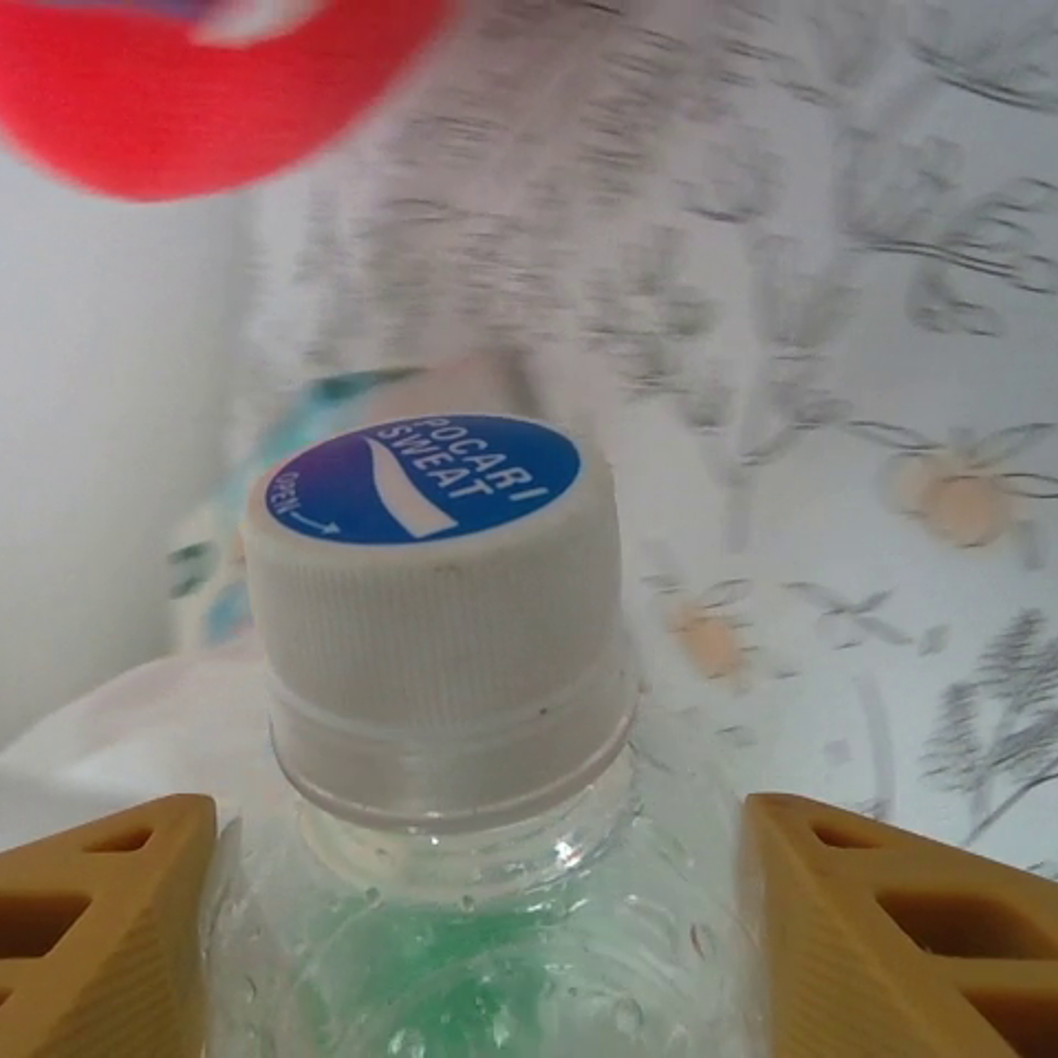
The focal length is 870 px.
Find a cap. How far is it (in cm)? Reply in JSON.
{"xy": [435, 556], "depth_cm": 7.4}
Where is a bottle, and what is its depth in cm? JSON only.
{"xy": [479, 860], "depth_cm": 8.9}
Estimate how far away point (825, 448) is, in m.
0.136
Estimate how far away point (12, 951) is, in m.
0.073
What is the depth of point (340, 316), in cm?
25.1
